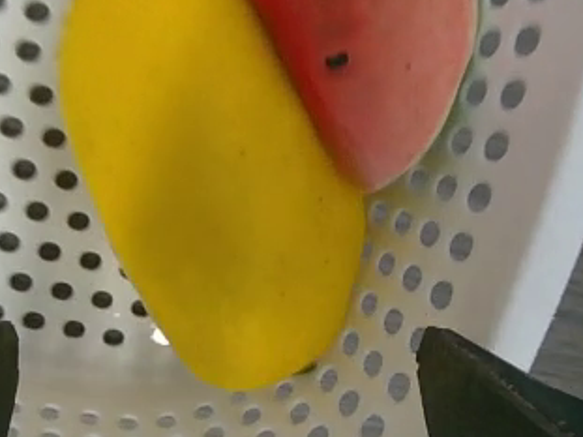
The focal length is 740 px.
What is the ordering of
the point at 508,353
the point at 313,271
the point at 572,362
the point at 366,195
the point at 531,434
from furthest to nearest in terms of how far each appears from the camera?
the point at 572,362 > the point at 366,195 > the point at 313,271 > the point at 508,353 > the point at 531,434

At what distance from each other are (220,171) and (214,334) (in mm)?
41

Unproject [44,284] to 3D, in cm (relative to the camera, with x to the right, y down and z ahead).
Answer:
(-7.2, 1.9, 20.9)

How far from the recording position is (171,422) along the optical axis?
0.204m

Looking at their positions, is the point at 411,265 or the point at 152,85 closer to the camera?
the point at 152,85

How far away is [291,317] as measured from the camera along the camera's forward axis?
177 mm

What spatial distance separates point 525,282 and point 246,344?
6.5cm

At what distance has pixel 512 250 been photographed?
0.514 feet

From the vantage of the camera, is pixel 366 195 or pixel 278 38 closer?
pixel 278 38

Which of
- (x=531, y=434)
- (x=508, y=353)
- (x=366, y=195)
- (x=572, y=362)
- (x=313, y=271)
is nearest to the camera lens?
(x=531, y=434)

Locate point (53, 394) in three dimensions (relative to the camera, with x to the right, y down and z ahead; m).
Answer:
(-0.069, 0.051, 0.205)

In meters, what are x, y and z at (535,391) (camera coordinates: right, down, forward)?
(0.035, 0.025, 0.107)

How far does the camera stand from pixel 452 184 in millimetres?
177

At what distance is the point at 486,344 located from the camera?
0.155 meters

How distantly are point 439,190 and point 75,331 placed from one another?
4.42 inches

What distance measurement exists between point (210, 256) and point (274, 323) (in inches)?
0.92

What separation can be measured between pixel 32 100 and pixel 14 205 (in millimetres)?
30

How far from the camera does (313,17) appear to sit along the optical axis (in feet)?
0.522

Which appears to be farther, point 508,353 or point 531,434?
point 508,353

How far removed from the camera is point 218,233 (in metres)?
0.167

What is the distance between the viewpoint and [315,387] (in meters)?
0.192

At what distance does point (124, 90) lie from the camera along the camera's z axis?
15.9 centimetres
